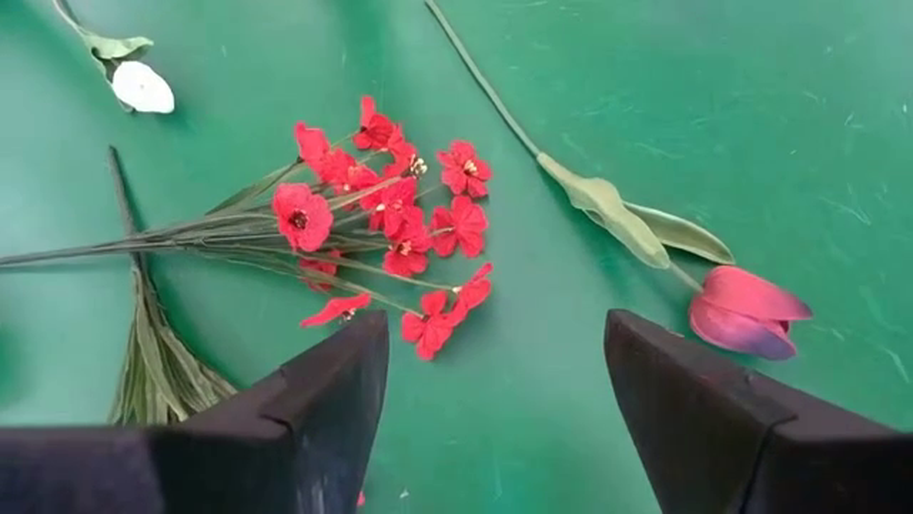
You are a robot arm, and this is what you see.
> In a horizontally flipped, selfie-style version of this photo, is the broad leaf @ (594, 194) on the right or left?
left
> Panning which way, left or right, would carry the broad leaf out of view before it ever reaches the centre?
left
